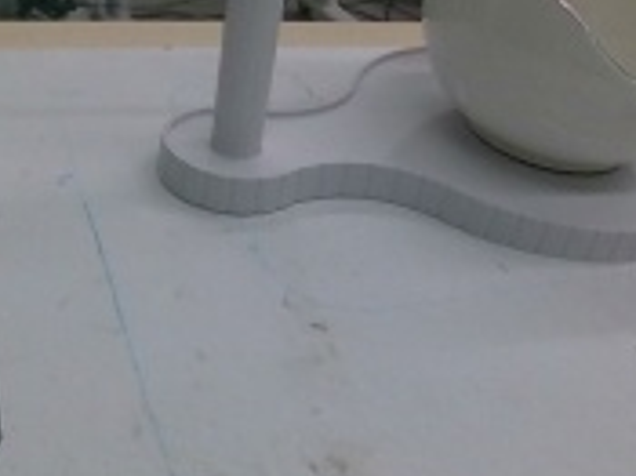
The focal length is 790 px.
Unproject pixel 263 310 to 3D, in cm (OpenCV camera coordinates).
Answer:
(-1.8, 2.4, 25.9)

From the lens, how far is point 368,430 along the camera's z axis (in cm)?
22.7

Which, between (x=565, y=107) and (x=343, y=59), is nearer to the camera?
(x=565, y=107)

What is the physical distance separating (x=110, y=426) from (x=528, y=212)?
181mm

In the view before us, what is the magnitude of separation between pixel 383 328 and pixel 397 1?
2.316 meters

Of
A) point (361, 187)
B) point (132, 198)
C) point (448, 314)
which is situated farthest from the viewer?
point (361, 187)

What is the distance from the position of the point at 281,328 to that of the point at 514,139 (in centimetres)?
13.5

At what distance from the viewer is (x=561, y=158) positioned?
0.322 m

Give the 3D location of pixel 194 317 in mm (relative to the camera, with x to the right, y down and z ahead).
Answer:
(-40, 26, 251)

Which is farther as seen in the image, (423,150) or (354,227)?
(423,150)

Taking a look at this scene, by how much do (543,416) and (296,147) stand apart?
0.465 ft

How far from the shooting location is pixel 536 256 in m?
0.312

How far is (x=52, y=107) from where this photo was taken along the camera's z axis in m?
0.339

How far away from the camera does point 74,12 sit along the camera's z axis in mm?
1868

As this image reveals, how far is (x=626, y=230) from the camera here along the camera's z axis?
315mm

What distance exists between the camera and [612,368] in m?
0.266

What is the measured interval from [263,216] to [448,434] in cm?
11.3

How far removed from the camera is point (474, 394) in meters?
0.246

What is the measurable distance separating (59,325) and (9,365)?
0.021m

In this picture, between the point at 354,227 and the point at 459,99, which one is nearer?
the point at 354,227

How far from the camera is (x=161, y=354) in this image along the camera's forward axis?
0.236m

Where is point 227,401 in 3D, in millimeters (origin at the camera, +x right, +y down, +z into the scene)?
(-26, 47, 225)

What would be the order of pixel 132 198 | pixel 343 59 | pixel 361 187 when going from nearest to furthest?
pixel 132 198 → pixel 361 187 → pixel 343 59
